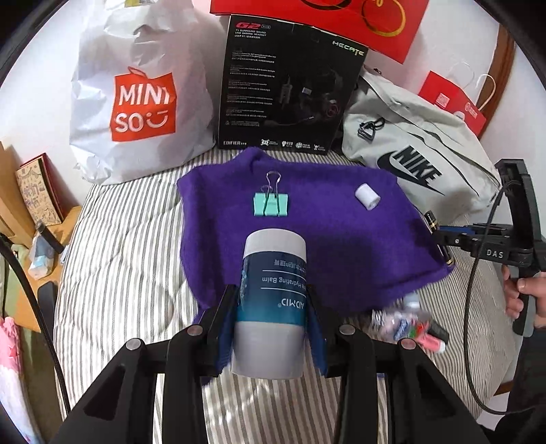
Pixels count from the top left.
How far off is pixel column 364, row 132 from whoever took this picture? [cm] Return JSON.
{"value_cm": 32}
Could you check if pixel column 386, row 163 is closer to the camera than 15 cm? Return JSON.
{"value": false}
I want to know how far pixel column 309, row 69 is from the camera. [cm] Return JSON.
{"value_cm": 23}
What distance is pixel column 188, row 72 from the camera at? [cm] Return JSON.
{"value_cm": 16}
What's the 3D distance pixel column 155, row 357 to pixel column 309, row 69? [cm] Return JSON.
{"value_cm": 35}
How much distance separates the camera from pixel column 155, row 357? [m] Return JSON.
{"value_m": 0.06}
